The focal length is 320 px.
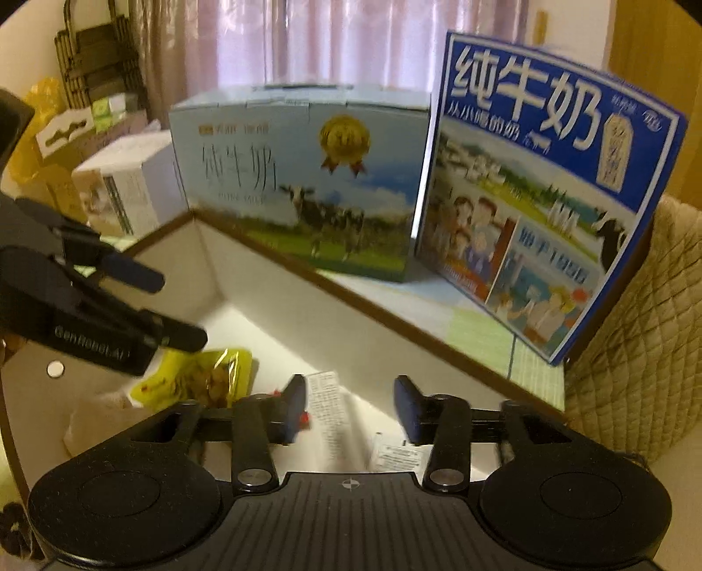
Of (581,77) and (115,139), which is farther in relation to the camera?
(115,139)

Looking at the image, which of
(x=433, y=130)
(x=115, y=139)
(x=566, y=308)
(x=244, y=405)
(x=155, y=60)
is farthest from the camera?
(x=155, y=60)

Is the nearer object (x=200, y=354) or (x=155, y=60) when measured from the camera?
(x=200, y=354)

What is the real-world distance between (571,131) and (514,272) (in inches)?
6.02

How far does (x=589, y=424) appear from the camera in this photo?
1.453 ft

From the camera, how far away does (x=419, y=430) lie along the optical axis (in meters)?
0.09

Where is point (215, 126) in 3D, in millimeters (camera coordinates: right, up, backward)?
(-138, 181, -279)

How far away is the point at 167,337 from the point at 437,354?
150mm

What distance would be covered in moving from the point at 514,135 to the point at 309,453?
31.8 centimetres

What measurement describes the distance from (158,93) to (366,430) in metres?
1.90

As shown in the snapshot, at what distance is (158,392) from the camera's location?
0.26 meters

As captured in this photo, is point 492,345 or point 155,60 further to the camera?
point 155,60

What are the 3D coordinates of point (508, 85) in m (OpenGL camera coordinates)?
(0.134, 0.186, -0.209)

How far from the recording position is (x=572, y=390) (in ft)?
1.31

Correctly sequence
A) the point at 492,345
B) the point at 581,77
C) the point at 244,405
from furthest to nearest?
1. the point at 492,345
2. the point at 581,77
3. the point at 244,405

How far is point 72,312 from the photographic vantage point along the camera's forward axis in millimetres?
94

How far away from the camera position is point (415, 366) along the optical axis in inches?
7.92

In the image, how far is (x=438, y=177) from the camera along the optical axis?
12.85 inches

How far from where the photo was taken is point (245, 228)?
37.0 centimetres

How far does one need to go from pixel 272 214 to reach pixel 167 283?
5.36 inches

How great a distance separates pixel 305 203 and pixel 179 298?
0.539ft

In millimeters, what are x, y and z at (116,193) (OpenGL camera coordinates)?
(-346, 163, -373)

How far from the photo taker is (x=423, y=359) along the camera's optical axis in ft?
0.63
